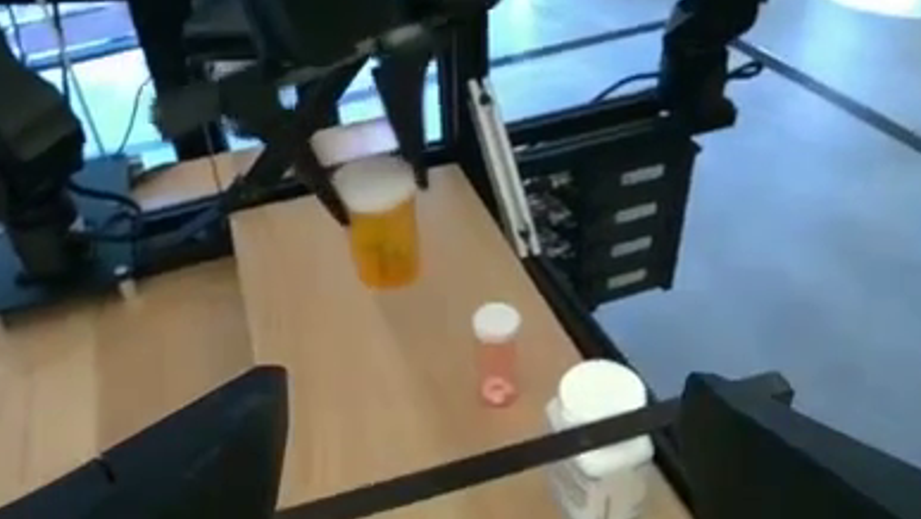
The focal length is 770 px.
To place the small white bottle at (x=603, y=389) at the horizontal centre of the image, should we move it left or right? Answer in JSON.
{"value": "left"}

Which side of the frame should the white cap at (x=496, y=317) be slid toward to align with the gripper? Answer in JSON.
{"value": "left"}

